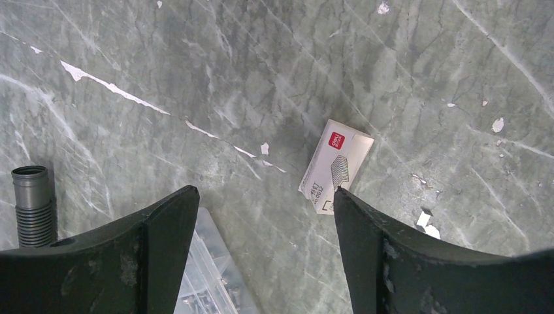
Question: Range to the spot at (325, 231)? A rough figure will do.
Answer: 20 cm

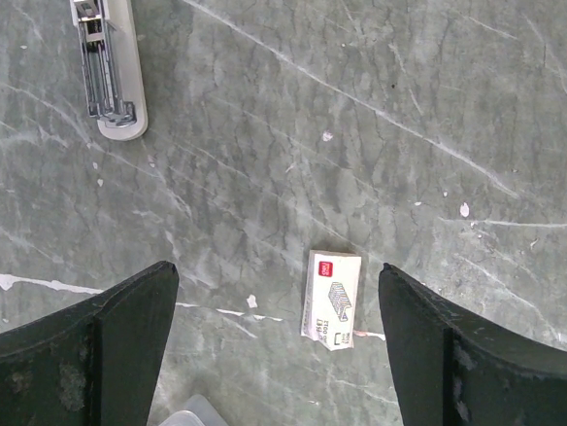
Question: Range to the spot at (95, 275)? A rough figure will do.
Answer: 27 cm

